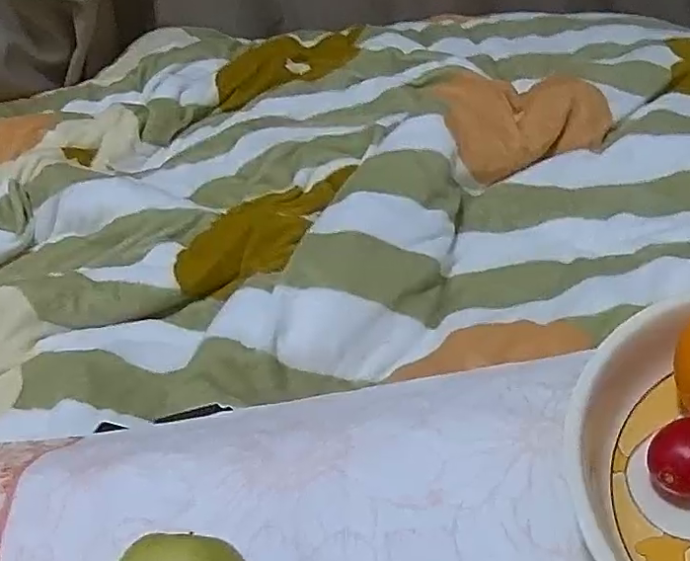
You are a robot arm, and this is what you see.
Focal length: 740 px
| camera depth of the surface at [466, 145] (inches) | 31 |
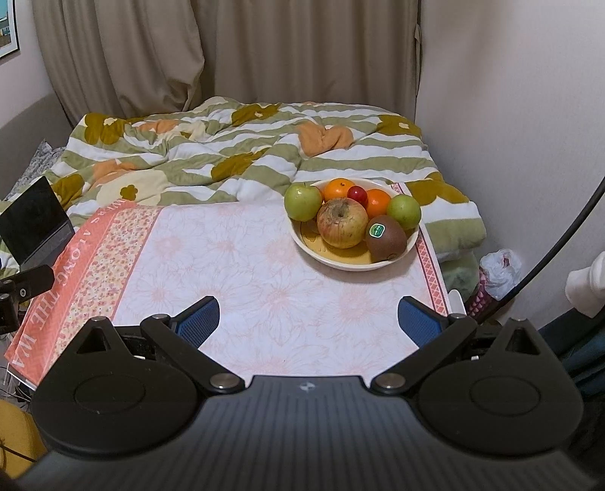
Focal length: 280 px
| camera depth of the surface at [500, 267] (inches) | 27 |
